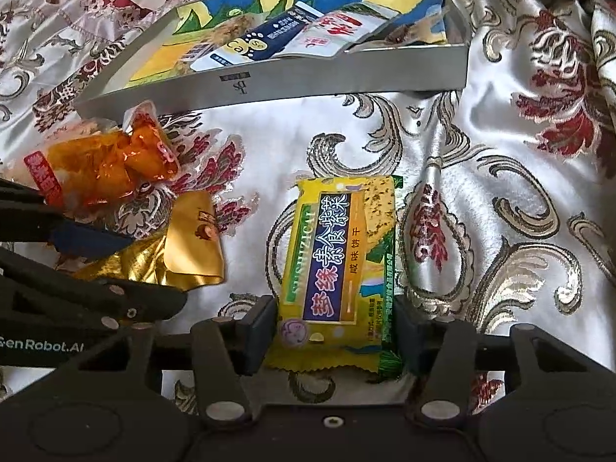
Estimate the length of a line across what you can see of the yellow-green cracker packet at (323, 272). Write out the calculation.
True size ≈ 4.4 cm
Edge pixels: (285, 270), (393, 277)
Size in pixels = √((393 - 285)² + (277 - 270)²) = 108 px
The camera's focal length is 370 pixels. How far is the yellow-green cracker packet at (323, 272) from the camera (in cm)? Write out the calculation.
Distance from the camera = focal length × true size / size in pixels = 370 × 4.4 / 108 = 15.1 cm
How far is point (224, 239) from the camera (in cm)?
19.5
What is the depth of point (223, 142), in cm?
23.3
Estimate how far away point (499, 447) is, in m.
0.04
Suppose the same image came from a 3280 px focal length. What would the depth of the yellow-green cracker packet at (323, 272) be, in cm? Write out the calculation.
Distance from the camera = focal length × true size / size in pixels = 3280 × 4.4 / 108 = 133.6 cm
